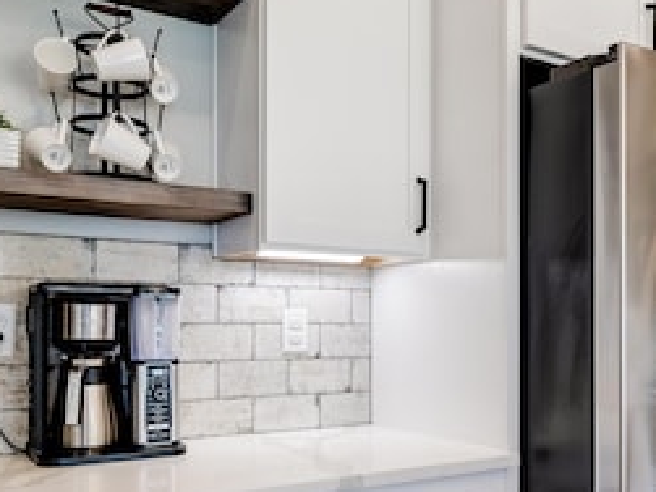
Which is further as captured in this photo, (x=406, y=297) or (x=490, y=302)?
(x=406, y=297)

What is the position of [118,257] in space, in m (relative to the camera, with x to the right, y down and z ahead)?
(-0.48, 0.04, 1.96)

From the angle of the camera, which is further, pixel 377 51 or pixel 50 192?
pixel 377 51

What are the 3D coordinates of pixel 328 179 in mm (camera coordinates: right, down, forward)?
(8, -146, 1882)

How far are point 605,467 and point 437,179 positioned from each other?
82 cm

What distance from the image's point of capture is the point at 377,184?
194cm

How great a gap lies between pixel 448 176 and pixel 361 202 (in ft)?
0.76

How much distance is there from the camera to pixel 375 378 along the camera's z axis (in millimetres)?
2246

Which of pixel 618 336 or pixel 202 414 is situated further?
pixel 202 414

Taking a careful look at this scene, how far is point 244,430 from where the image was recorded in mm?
2065

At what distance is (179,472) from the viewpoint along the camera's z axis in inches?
62.1

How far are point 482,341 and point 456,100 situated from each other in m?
0.59

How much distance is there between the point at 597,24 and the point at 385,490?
1.26m

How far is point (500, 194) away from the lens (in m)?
1.80

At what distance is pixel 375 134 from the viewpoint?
1.95 m

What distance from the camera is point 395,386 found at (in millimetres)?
2140

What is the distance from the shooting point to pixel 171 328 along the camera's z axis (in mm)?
1824

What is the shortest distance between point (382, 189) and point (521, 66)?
43cm

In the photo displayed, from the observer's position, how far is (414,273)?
2.10m

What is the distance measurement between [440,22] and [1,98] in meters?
1.03

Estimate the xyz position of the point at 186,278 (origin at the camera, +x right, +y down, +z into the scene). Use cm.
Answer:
(-34, 9, 203)
